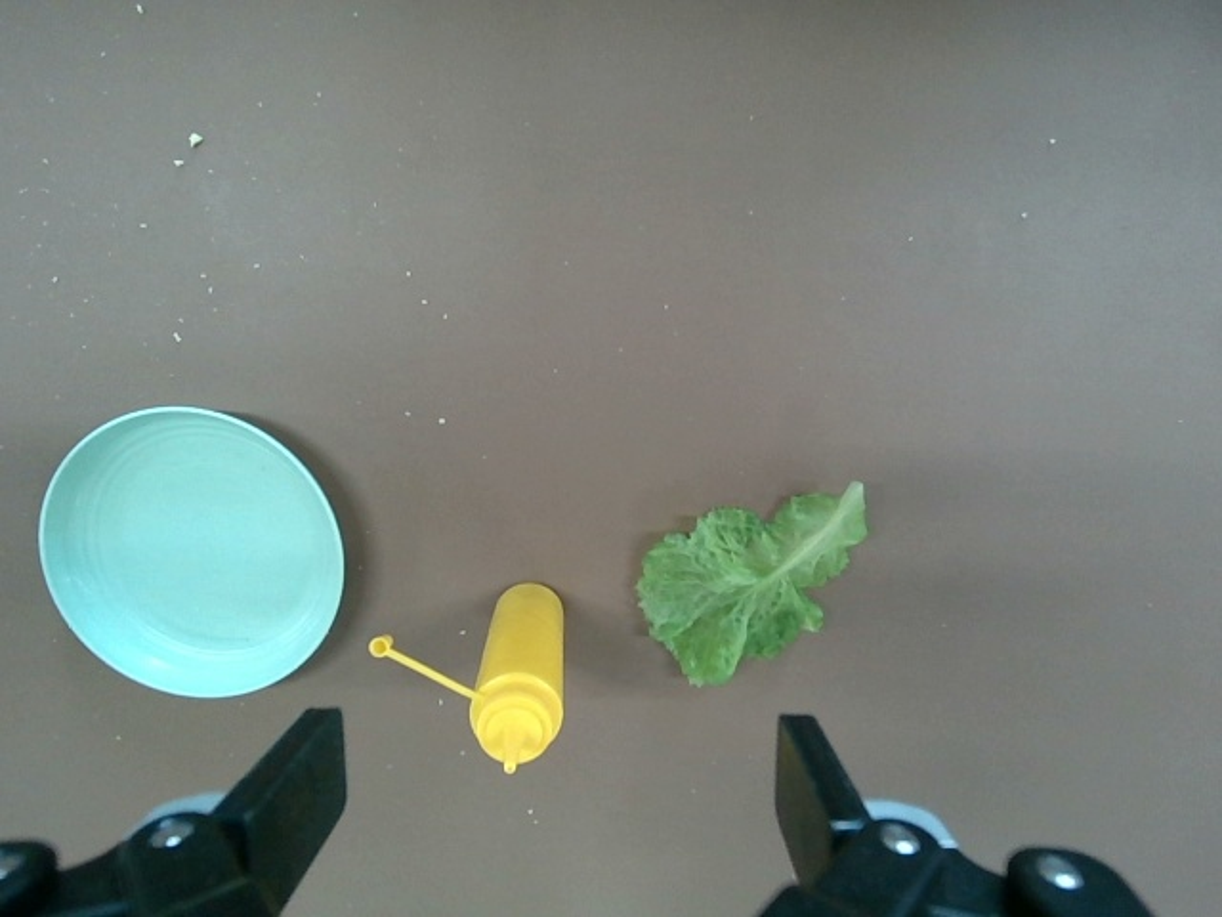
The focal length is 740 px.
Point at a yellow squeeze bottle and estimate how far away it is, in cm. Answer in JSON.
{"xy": [520, 686], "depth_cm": 37.3}
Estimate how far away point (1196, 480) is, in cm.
49.5
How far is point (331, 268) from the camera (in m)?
0.469
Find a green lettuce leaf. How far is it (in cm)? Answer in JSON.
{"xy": [722, 587], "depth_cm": 49.1}
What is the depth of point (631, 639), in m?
0.518
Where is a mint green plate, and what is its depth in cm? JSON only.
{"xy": [193, 549], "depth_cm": 50.1}
